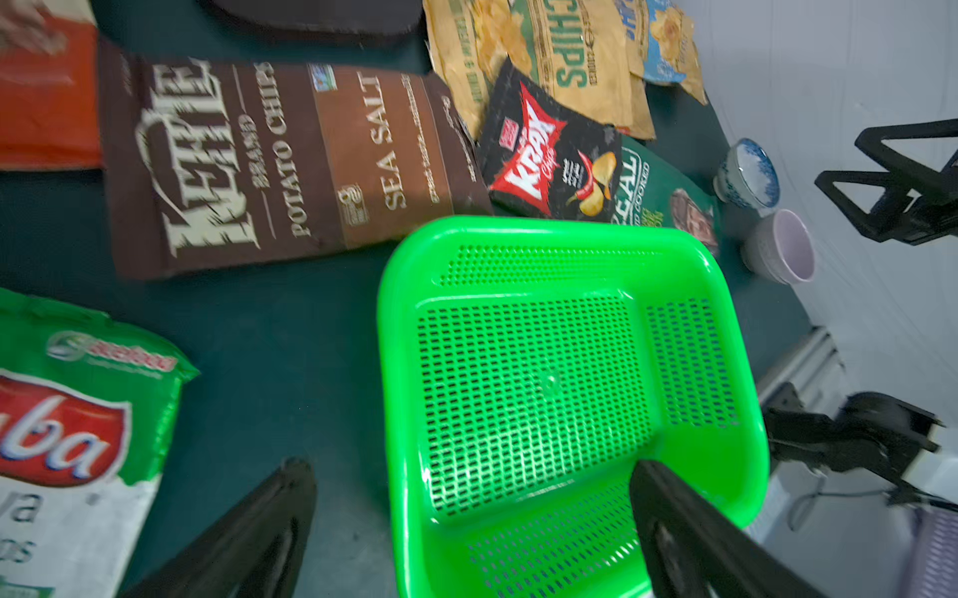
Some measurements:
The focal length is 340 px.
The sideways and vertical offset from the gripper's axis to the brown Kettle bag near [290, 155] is 15.1 cm left and 5.6 cm up.
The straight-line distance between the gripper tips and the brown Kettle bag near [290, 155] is 28.2 cm.
